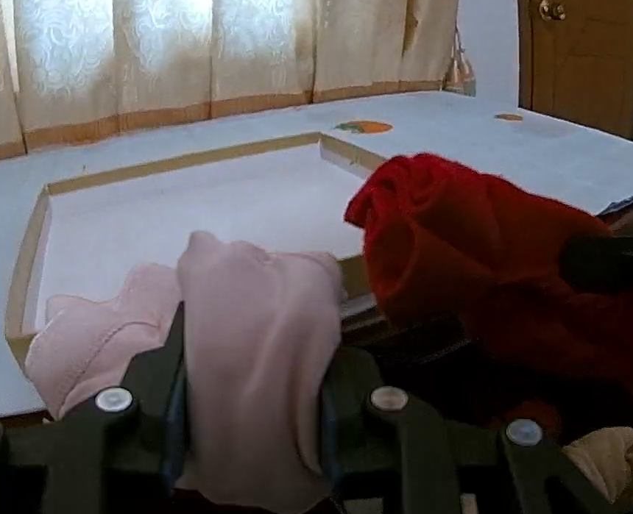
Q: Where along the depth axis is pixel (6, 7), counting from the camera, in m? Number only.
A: 0.470
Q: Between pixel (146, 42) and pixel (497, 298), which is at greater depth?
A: pixel (146, 42)
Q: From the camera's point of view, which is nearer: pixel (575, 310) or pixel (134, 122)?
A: pixel (575, 310)
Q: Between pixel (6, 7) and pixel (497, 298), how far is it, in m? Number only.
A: 0.715
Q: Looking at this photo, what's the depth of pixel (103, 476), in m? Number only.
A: 0.060
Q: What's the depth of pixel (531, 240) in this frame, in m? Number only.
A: 0.135
